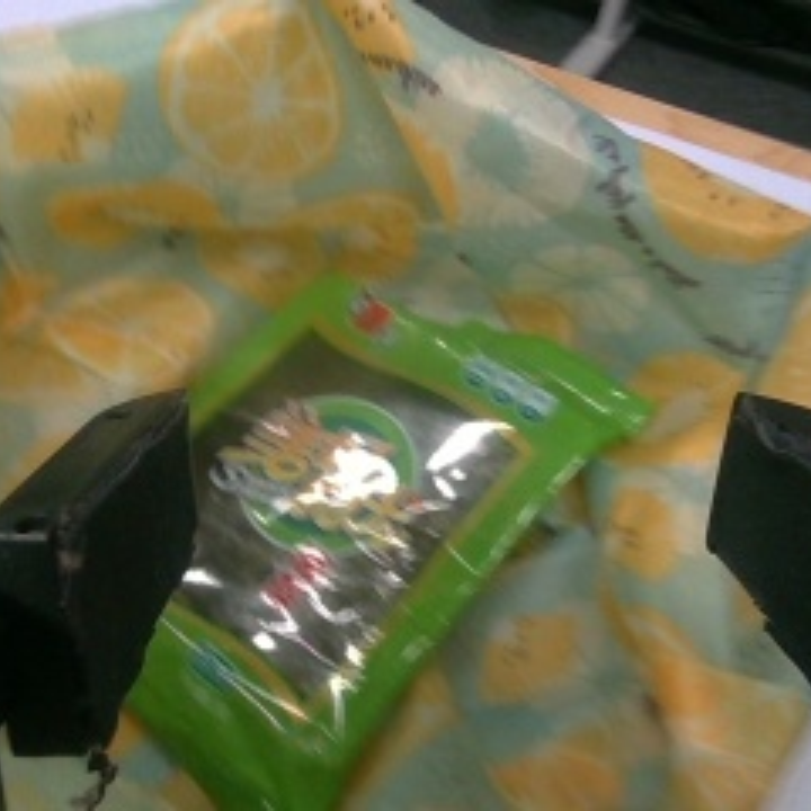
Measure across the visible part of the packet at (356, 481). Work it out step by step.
True span ≈ 14.1 cm
Endpoints: (156, 725), (482, 328)
Apparent span = √((482 − 156)² + (725 − 328)²) = 514 px
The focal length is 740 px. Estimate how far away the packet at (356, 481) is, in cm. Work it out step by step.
Distance = focal length × true span / apparent span = 740 × 14.1 / 514 = 20.3 cm
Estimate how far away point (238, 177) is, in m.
0.196
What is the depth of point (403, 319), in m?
0.232
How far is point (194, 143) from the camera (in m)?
0.184
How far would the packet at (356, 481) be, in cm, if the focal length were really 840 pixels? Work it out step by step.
Distance = focal length × true span / apparent span = 840 × 14.1 / 514 = 23.0 cm
